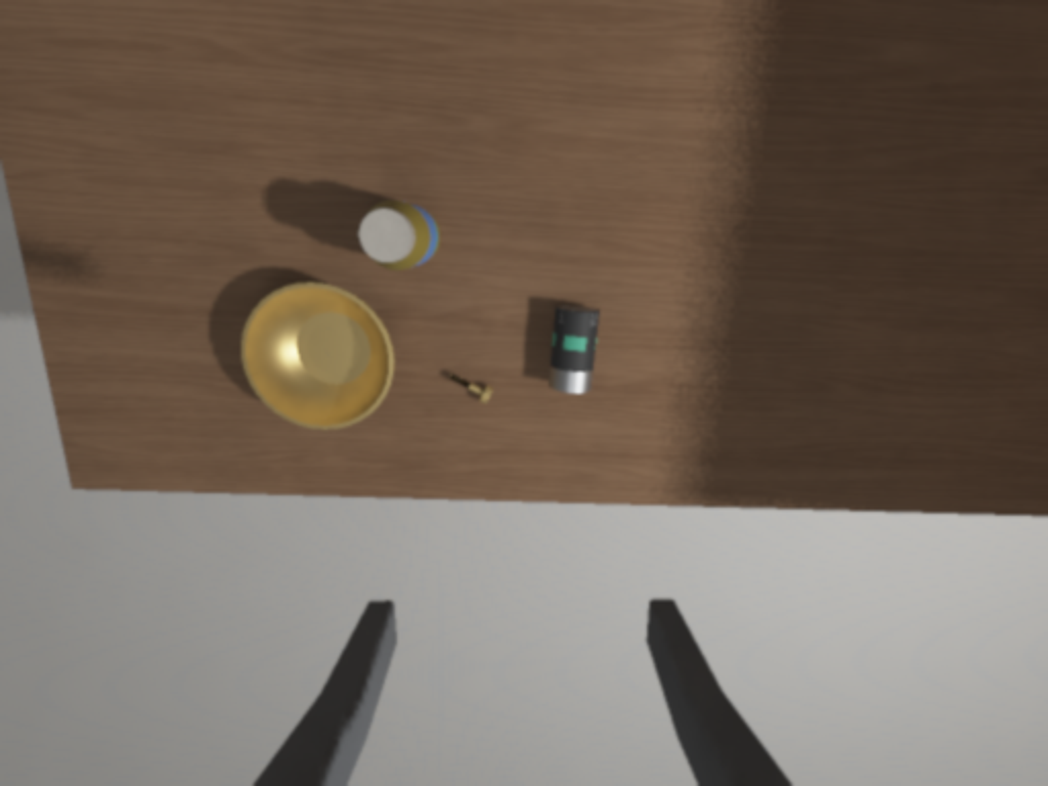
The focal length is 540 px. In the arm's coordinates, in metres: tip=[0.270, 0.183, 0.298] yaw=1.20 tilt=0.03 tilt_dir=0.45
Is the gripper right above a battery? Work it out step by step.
Battery: pixel (574, 348)
Where the gripper would land: (513, 356)
Error right in the image: about 0.043 m
Error up in the image: about 0.013 m
Image right, in the arm's axes = (cos(yaw), sin(yaw)) = (cos(1.20), sin(1.20)) = (0.362, 0.932)
Image up, in the arm's axes = (-sin(yaw), cos(yaw)) = (-0.932, 0.362)
Move = error right * image right + error up * image up = 0.043 * (0.362, 0.932) + 0.013 * (-0.932, 0.362) = (0.003, 0.045) m
Goal = tip + move = (0.270, 0.183) + (0.003, 0.045) = (0.273, 0.228) m
Distance to move = sqrt(0.003^2 + 0.045^2) = 0.045 m
Lined up (within 0.02 m)? 0.045 >= 0.02, so no
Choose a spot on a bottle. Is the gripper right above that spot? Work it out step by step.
Bottle: pixel (400, 234)
Where the gripper would land: (513, 356)
Error right in the image: about -0.066 m
Error up in the image: about 0.092 m
Image right, in the arm's axes = (cos(yaw), sin(yaw)) = (cos(1.20), sin(1.20)) = (0.362, 0.932)
Image up, in the arm's axes = (-sin(yaw), cos(yaw)) = (-0.932, 0.362)
Move = error right * image right + error up * image up = -0.066 * (0.362, 0.932) + 0.092 * (-0.932, 0.362) = (-0.110, -0.028) m
Goal = tip + move = (0.270, 0.183) + (-0.110, -0.028) = (0.160, 0.155) m
Distance to move = sqrt((-0.110)^2 + (-0.028)^2) = 0.114 m
Lined up (within 0.02 m)? 0.114 >= 0.02, so no
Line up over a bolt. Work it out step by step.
Bolt: pixel (473, 387)
Where the gripper would land: (513, 356)
Error right in the image: about -0.031 m
Error up in the image: about -0.023 m
Image right, in the arm's axes = (cos(yaw), sin(yaw)) = (cos(1.20), sin(1.20)) = (0.362, 0.932)
Image up, in the arm's axes = (-sin(yaw), cos(yaw)) = (-0.932, 0.362)
Move = error right * image right + error up * image up = -0.031 * (0.362, 0.932) + (-0.023) * (-0.932, 0.362) = (0.010, -0.037) m
Goal = tip + move = (0.270, 0.183) + (0.010, -0.037) = (0.280, 0.146) m
Distance to move = sqrt(0.010^2 + (-0.037)^2) = 0.038 m
Lined up already (within 0.02 m)? 0.038 >= 0.02, so no
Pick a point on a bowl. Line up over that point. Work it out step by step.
Bowl: pixel (318, 355)
Where the gripper would land: (513, 356)
Error right in the image: about -0.151 m
Error up in the image: about 0.002 m
Image right, in the arm's axes = (cos(yaw), sin(yaw)) = (cos(1.20), sin(1.20)) = (0.362, 0.932)
Image up, in the arm's axes = (-sin(yaw), cos(yaw)) = (-0.932, 0.362)
Move = error right * image right + error up * image up = -0.151 * (0.362, 0.932) + 0.002 * (-0.932, 0.362) = (-0.057, -0.140) m
Goal = tip + move = (0.270, 0.183) + (-0.057, -0.140) = (0.213, 0.043) m
Distance to move = sqrt((-0.057)^2 + (-0.140)^2) = 0.151 m
Lined up already (within 0.02 m)? 0.151 >= 0.02, so no
